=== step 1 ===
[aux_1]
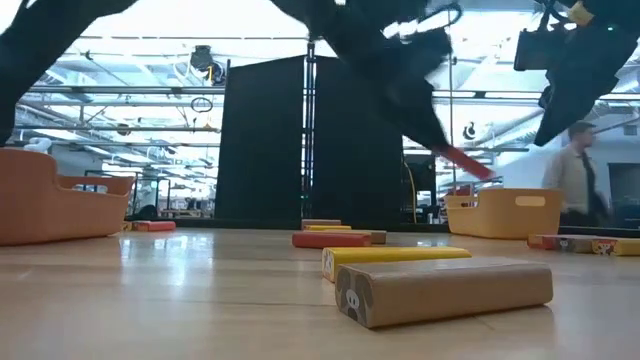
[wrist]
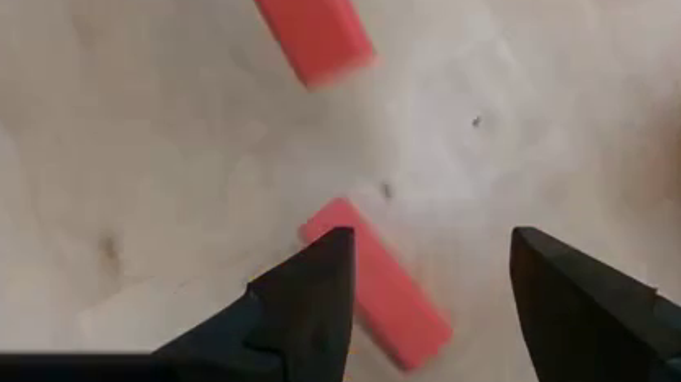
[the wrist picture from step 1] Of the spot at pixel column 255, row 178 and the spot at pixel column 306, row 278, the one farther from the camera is the spot at pixel column 255, row 178.
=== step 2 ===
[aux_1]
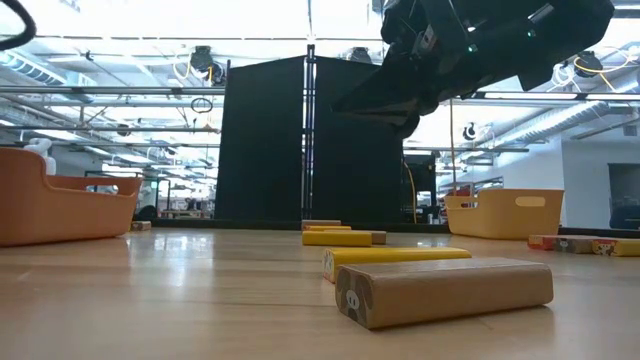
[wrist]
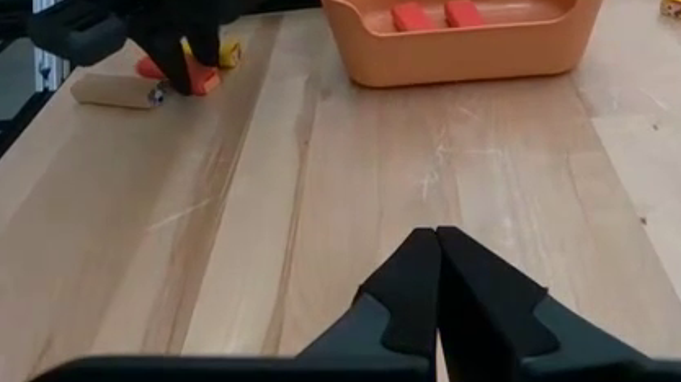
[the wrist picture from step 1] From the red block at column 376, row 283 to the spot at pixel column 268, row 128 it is 9 cm.
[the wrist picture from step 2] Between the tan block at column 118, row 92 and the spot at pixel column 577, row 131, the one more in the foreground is the spot at pixel column 577, row 131.
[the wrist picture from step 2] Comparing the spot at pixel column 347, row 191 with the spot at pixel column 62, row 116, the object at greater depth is the spot at pixel column 62, row 116.
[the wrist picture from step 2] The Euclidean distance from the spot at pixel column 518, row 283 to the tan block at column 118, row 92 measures 41 cm.
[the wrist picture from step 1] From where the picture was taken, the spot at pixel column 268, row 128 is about 25 cm away.
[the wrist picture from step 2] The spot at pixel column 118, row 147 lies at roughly 39 cm from the camera.
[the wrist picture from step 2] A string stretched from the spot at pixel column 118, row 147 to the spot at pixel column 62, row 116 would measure 8 cm.
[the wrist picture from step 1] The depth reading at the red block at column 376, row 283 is 22 cm.
